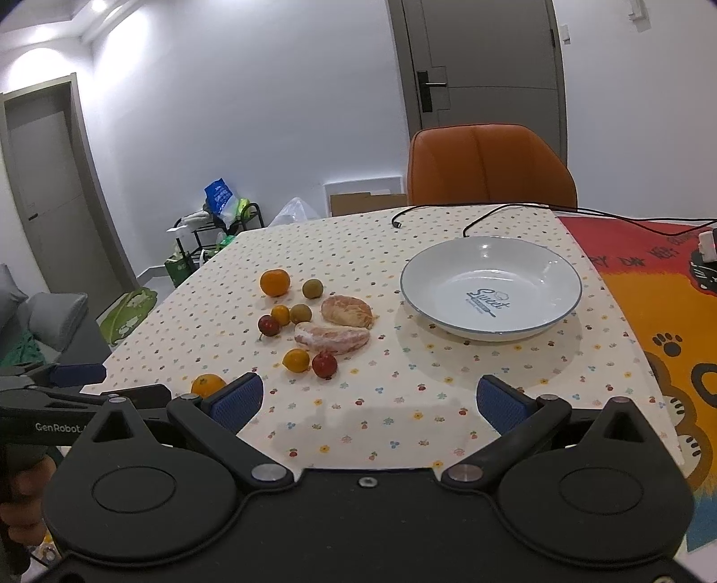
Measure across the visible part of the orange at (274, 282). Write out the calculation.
True size: about 4.4 cm
Edge pixels: (259, 282), (290, 282)
Size in the image = 290 - 259 = 31 px
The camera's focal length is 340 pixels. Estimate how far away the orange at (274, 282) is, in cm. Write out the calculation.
Depth = focal length * true size / size in the image = 340 * 4.4 / 31 = 48.3 cm
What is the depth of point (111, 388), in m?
0.337
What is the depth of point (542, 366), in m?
0.282
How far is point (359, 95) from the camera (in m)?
1.590
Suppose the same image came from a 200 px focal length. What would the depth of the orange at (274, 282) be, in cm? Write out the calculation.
Depth = focal length * true size / size in the image = 200 * 4.4 / 31 = 28.4 cm
